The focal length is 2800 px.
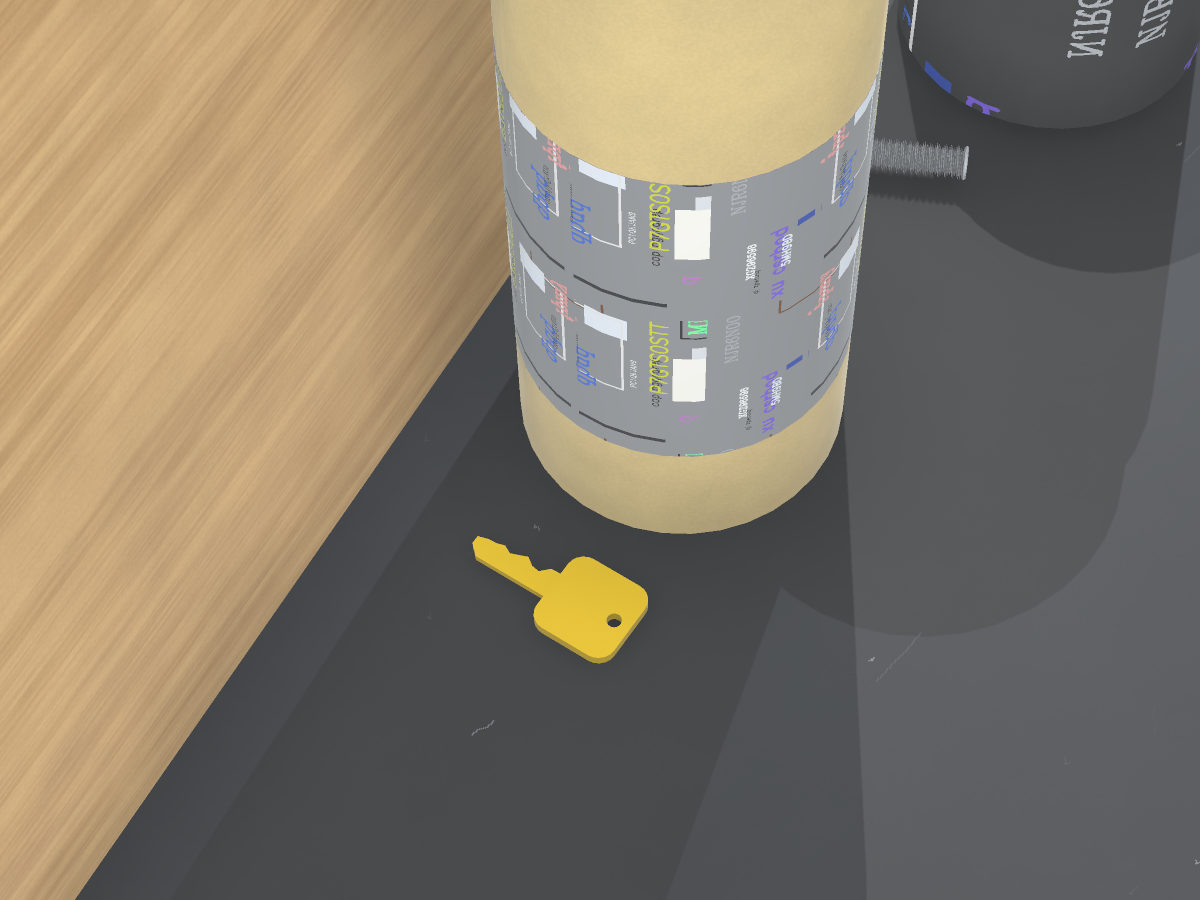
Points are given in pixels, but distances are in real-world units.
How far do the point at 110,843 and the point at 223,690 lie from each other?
1.96 inches

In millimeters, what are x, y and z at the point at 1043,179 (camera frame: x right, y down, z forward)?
(127, -77, 798)

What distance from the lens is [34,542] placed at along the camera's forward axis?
1.915 ft

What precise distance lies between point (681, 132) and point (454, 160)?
12.8 cm

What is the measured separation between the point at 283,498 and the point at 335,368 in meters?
0.036

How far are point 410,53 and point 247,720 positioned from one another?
7.04 inches

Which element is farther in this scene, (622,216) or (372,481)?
(372,481)

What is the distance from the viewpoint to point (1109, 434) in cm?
75.4

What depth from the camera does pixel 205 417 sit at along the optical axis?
636 mm

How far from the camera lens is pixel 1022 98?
79.1cm

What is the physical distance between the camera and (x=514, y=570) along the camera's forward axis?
0.732 meters

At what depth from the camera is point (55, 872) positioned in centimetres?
67.1

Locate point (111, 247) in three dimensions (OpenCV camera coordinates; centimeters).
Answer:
(-9.8, -4.0, 55.8)

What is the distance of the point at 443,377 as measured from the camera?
76.6 cm

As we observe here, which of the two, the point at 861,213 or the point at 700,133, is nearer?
the point at 700,133

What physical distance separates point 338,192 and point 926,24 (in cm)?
22.1

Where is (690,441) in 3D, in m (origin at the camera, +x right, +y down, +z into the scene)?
(0.023, -0.002, 0.699)

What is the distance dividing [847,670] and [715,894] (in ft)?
0.231

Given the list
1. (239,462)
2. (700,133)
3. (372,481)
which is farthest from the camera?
(372,481)

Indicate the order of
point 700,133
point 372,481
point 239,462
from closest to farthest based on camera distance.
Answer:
point 700,133 < point 239,462 < point 372,481

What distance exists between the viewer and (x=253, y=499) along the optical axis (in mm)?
683

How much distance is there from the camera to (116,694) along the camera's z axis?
0.658m
